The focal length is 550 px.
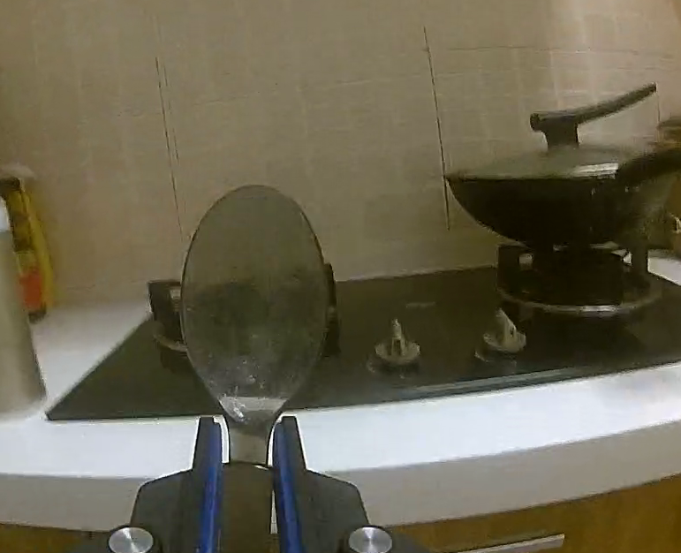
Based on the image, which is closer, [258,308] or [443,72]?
[258,308]

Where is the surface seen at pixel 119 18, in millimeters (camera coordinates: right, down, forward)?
(-362, -455, 809)

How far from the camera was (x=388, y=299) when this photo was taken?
2.277 ft

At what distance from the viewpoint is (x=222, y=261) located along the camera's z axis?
0.12 meters

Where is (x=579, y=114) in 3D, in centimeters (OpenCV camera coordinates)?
(30.4, -20.1, 61.4)

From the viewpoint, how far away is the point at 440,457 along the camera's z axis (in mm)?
333

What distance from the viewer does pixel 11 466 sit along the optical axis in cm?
33.7

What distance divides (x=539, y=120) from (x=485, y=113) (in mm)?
248

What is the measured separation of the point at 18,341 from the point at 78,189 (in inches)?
20.38

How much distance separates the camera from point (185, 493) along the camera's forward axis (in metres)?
0.09

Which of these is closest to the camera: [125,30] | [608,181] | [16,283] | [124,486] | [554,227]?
[124,486]

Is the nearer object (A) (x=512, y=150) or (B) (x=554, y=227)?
(B) (x=554, y=227)

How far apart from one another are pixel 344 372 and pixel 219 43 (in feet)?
2.04

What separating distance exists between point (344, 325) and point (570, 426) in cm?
30.8

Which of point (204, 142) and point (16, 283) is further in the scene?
point (204, 142)

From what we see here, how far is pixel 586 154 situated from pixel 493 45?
38.5 centimetres

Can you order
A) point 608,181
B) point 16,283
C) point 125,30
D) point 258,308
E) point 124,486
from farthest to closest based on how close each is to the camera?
point 125,30 > point 608,181 > point 16,283 > point 124,486 > point 258,308

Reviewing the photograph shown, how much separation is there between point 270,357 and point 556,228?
0.53 m

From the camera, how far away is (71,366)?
0.56 m

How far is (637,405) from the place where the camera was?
1.184ft

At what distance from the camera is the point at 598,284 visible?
589mm

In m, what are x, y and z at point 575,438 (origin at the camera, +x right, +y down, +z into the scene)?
(0.162, 0.105, 0.332)

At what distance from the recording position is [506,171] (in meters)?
0.56
